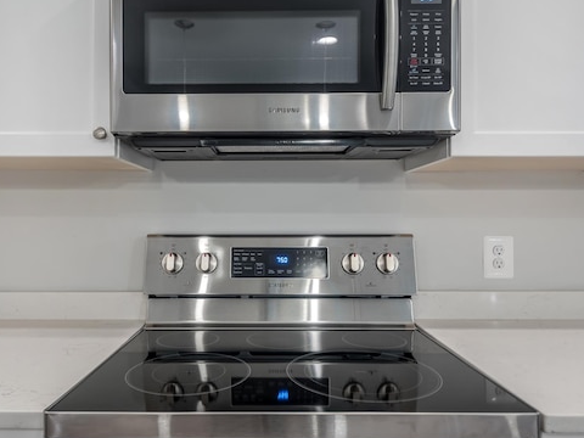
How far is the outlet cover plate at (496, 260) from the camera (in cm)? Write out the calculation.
Endpoints: (498, 236), (498, 279)
Real size: about 12.0 cm
Apparent size = 279 - 236 = 43 px
Focal length: about 500 px
Distance from the camera = focal length * real size / apparent size = 500 * 12.0 / 43 = 139.5 cm
